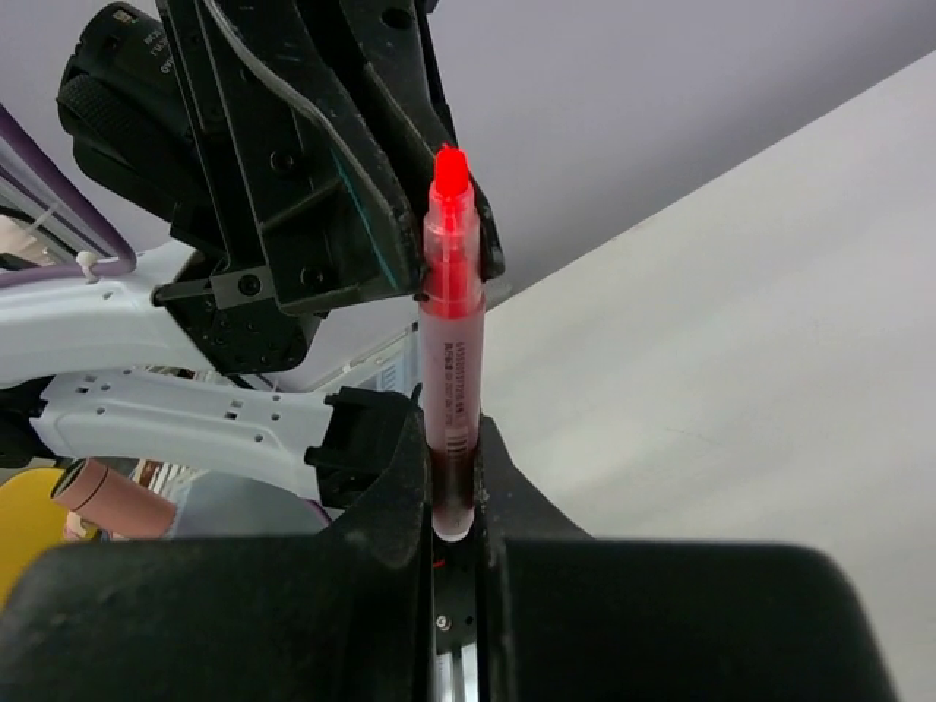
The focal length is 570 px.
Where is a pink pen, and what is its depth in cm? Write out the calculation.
Pixel: (454, 306)
Endpoints: (421, 343), (481, 343)
Size in pixels = 481 − 421 = 60 px
Physical size ≈ 1.0 cm
Depth = focal length × physical size ÷ size in pixels = 570 × 1.0 ÷ 60 = 9.5 cm
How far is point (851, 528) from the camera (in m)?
0.32
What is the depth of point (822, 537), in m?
0.32
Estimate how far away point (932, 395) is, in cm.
33.4
